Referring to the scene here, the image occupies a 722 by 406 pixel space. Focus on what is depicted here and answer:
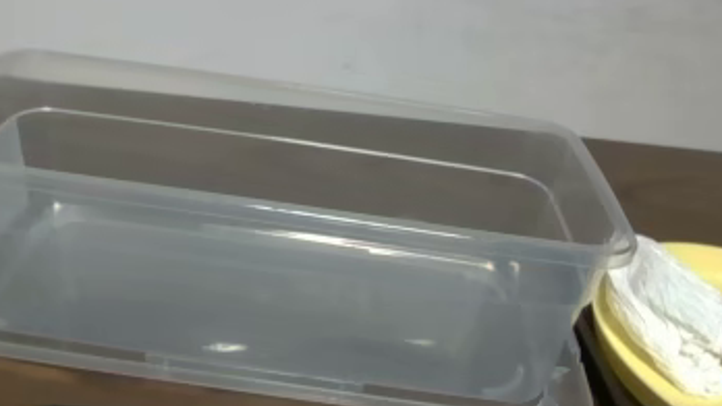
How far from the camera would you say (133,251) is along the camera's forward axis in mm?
285

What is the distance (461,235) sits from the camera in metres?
0.27

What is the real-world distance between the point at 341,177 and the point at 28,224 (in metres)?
0.18

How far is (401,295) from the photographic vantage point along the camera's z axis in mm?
289

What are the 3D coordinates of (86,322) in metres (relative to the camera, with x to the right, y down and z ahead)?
(-0.131, 0.057, 0.313)

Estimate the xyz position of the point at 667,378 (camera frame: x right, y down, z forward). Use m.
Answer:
(0.159, 0.091, 0.356)

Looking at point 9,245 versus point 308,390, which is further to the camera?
point 308,390

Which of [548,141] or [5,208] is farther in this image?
[548,141]

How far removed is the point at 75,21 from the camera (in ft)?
1.89

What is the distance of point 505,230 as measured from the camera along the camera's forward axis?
409mm

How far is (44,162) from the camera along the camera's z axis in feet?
1.31

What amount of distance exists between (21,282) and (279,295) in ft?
0.40

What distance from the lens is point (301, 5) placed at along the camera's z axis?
0.57 meters

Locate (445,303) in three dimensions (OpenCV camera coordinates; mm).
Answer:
(35, 43, 289)

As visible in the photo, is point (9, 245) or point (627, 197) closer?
point (9, 245)

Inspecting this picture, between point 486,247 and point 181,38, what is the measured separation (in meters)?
0.41

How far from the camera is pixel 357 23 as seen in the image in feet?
1.91

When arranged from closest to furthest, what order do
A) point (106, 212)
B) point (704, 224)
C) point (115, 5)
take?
1. point (106, 212)
2. point (704, 224)
3. point (115, 5)

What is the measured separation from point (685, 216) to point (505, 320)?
0.30m

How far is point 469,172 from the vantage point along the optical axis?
394 mm

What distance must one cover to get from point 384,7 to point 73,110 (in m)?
0.29

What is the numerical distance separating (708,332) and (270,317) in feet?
0.75

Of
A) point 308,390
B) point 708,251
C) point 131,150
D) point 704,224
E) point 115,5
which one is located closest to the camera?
point 308,390
